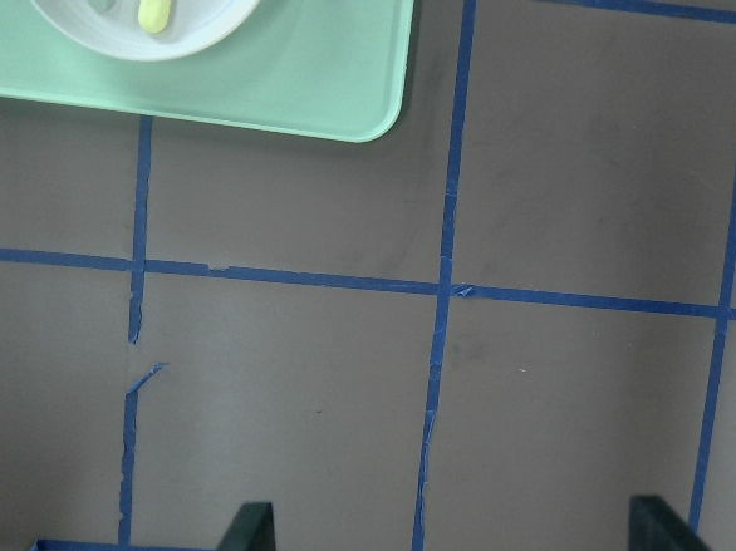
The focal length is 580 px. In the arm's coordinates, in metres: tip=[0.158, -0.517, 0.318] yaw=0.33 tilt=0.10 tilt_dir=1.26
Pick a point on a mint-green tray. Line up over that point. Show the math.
Mint-green tray: at (314, 68)
Where the gripper would land: (401, 363)
Offset right in the image ~ -0.063 m
Offset up in the image ~ 0.233 m
Image right, in the arm's axes = (cos(yaw), sin(yaw)) = (cos(0.33), sin(0.33)) = (0.946, 0.324)
Image up, in the arm's axes = (-sin(yaw), cos(yaw)) = (-0.324, 0.946)
Move = offset right * image right + offset up * image up = -0.063 * (0.946, 0.324) + 0.233 * (-0.324, 0.946) = (-0.135, 0.200) m
Goal = tip + move = (0.158, -0.517) + (-0.135, 0.200) = (0.023, -0.317) m
Distance to move = sqrt((-0.135)**2 + 0.200**2) = 0.241 m
Lined up to begin with (within 0.02 m)? 0.241 >= 0.02, so no
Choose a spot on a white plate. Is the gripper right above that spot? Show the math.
White plate: at (199, 24)
Where the gripper would land: (401, 363)
Offset right in the image ~ -0.149 m
Offset up in the image ~ 0.266 m
Image right, in the arm's axes = (cos(yaw), sin(yaw)) = (cos(0.33), sin(0.33)) = (0.946, 0.324)
Image up, in the arm's axes = (-sin(yaw), cos(yaw)) = (-0.324, 0.946)
Move = offset right * image right + offset up * image up = -0.149 * (0.946, 0.324) + 0.266 * (-0.324, 0.946) = (-0.227, 0.203) m
Goal = tip + move = (0.158, -0.517) + (-0.227, 0.203) = (-0.069, -0.314) m
Distance to move = sqrt((-0.227)**2 + 0.203**2) = 0.305 m
Lined up (within 0.02 m)? 0.305 >= 0.02, so no
